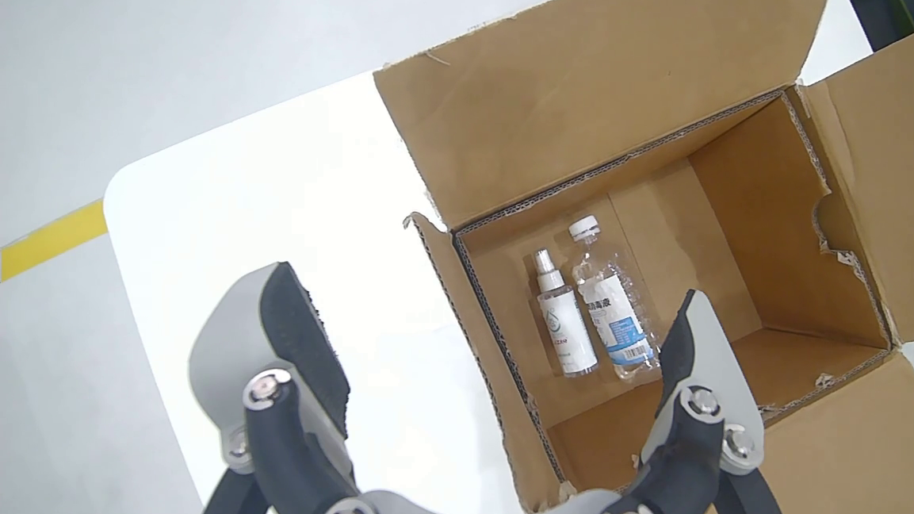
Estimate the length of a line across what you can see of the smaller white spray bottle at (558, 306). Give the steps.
Physical span: about 13.8 cm
Endpoints: (539, 250), (582, 372)
Span in pixels = sqrt((582 - 539)^2 + (372 - 250)^2) = 129 px
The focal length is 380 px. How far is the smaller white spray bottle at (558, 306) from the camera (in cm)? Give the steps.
Depth = focal length * physical span / span in pixels = 380 * 13.8 / 129 = 40.7 cm
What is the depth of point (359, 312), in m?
0.43
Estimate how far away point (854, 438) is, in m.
0.27
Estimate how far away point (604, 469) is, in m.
0.31
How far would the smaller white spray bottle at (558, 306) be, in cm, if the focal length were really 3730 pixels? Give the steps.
Depth = focal length * physical span / span in pixels = 3730 * 13.8 / 129 = 399.0 cm
